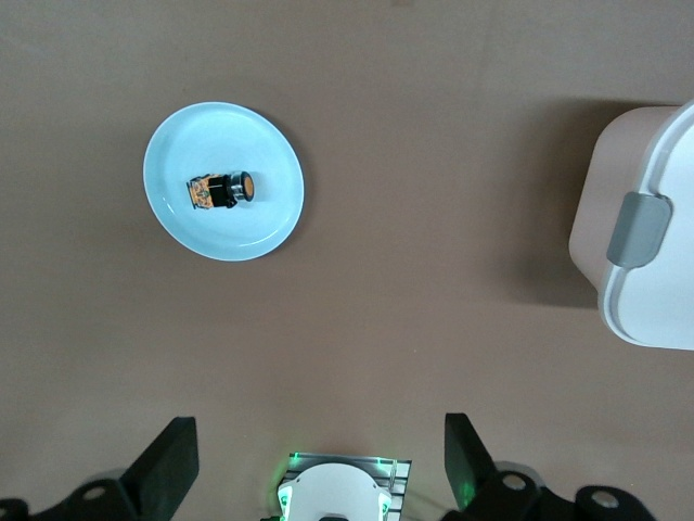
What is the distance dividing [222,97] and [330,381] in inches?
15.85

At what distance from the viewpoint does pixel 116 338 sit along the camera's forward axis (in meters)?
0.593

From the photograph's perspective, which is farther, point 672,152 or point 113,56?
point 113,56

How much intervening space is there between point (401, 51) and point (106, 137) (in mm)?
347

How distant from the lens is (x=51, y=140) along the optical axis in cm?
48.5

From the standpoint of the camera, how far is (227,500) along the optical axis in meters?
0.724

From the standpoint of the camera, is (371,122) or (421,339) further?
(421,339)

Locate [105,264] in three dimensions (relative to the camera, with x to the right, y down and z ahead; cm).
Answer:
(-32.1, -0.1, 54.7)

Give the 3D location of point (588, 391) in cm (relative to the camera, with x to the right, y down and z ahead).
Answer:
(34.9, 18.5, 61.1)

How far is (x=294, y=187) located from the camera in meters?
0.494

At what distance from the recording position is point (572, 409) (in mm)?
626

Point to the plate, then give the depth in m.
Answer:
[253,232], 0.521 m

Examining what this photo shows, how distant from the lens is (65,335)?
0.593 meters

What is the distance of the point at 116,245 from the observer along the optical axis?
0.536 meters

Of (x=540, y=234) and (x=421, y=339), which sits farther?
(x=421, y=339)

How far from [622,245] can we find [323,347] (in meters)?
0.381

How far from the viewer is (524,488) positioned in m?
0.101

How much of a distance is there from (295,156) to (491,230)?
0.827 feet
